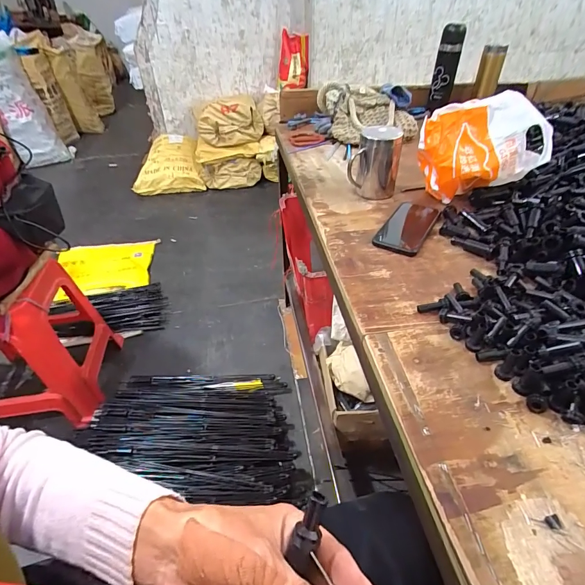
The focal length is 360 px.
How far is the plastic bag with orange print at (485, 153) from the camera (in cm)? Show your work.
Edge pixels: (419, 165), (549, 123)
Actual span ≈ 24.4 cm
Span in pixels = √((549 − 419)² + (165 − 123)²) = 137 px
Distance = focal length × actual span ÷ span in pixels = 360 × 24.4 ÷ 137 = 64.1 cm
